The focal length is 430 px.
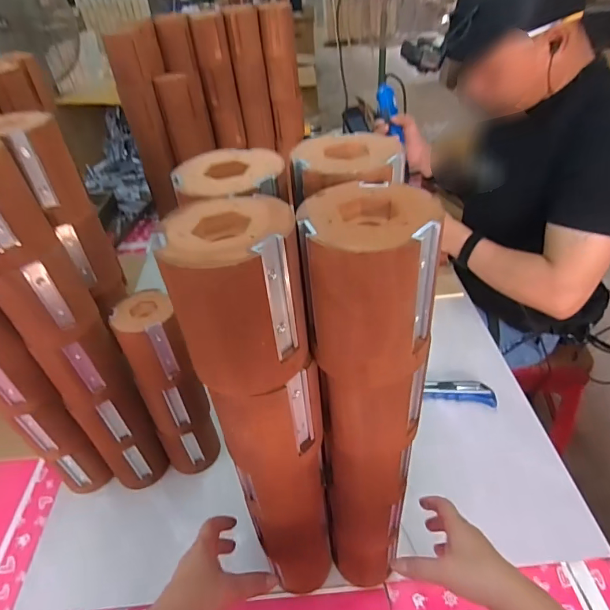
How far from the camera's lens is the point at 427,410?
718 millimetres

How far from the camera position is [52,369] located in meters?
0.496

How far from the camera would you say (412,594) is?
0.527 meters

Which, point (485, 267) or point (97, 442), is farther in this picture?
point (485, 267)

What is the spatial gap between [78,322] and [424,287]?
390 mm

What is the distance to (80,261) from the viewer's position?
510mm

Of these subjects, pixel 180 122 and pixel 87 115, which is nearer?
pixel 180 122

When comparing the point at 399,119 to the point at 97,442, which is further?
the point at 399,119

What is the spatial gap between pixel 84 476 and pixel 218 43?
93.6 centimetres

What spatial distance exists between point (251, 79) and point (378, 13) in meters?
1.461

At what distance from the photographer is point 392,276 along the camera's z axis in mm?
215

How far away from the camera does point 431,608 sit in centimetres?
51.4

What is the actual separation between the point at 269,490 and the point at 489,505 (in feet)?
1.439

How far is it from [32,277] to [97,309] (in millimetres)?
97

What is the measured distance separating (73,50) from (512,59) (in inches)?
76.74

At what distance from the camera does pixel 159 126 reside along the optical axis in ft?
3.300

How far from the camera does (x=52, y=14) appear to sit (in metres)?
1.894

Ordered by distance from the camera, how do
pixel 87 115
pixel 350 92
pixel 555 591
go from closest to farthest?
pixel 555 591 → pixel 87 115 → pixel 350 92

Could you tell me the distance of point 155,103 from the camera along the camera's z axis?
97.0cm

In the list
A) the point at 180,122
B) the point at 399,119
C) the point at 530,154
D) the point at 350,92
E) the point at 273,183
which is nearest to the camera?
the point at 273,183

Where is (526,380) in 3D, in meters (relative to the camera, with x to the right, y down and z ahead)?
(0.532, 0.183, 1.042)

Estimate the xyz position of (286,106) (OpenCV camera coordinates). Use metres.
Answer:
(-0.046, -0.503, 1.099)

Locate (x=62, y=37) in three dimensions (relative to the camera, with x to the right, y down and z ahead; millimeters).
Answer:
(-1102, -1214, 1967)
